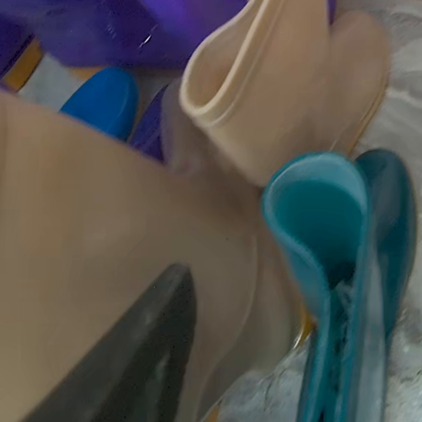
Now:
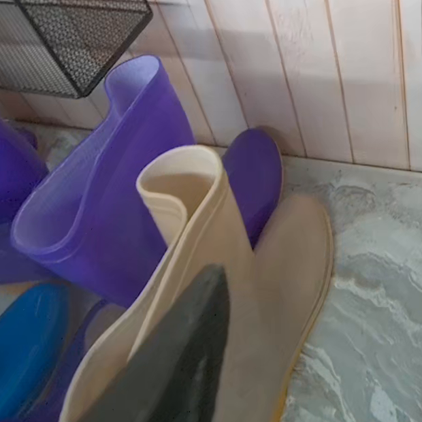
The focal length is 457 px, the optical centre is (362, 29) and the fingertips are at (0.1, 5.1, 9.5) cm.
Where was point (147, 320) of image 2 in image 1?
[249, 37]
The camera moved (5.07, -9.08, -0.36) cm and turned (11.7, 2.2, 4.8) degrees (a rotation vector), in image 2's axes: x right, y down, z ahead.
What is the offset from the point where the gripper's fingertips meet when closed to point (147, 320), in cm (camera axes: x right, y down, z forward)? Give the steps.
Match in image 1: (249, 37)
Lens distortion: small, but non-square pixels can throw off triangulation
Depth by eye: about 24.7 cm
Right of the camera: about -11.6 cm
Down from the camera: about 14.7 cm
Offset = (right, down, depth) - fingertips = (-11.6, 14.7, 24.7) - (0.1, 5.1, 9.5) = (-11.7, 9.6, 15.2) cm
Is that point where the fingertips would close? no
